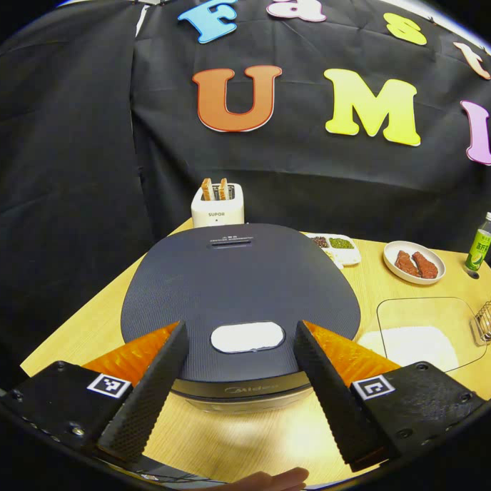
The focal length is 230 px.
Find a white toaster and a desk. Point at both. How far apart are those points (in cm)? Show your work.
White toaster: at (218, 205), depth ≈ 46.6 cm
Desk: at (95, 327), depth ≈ 31.6 cm
Offset across the image ≈ 33.9 cm
Depth offset = 46.6 - 31.6 = 15.0 cm
Straight-line distance = √(offset across the image² + depth offset²) = √(33.9² + 15.0²) = 37.1 cm
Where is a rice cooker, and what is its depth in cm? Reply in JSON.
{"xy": [242, 295], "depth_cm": 17.4}
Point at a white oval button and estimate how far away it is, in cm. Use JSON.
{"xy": [248, 337], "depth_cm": 13.9}
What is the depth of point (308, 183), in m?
0.68
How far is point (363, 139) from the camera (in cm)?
57.1
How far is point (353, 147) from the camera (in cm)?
59.2
